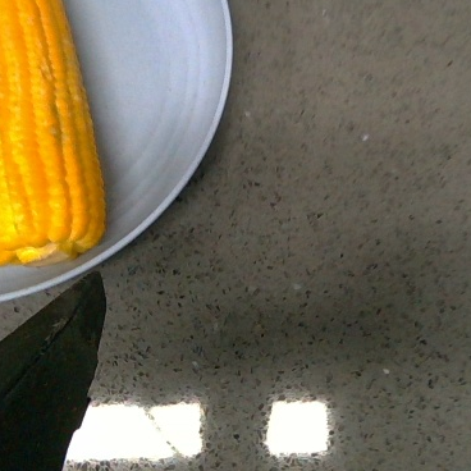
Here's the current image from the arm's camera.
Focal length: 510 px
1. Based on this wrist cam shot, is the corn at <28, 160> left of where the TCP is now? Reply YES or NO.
YES.
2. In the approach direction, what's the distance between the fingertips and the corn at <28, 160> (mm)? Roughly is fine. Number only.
87
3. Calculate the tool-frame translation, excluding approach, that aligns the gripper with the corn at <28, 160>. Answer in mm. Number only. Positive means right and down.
-94, 21
